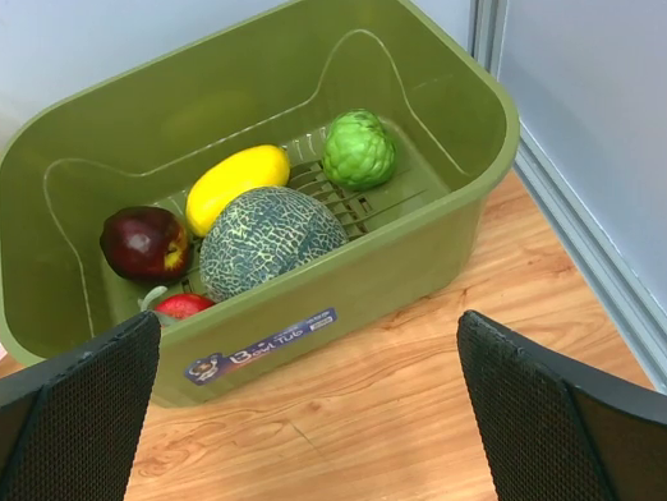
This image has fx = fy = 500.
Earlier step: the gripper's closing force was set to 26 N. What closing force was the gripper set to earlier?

26 N

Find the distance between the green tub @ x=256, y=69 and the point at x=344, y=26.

0.094 meters.

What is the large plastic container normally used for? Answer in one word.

Storage

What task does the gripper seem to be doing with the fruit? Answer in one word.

Picking

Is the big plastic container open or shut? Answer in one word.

Open

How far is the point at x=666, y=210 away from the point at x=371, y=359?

0.275 meters.

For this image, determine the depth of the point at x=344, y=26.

0.478 meters.

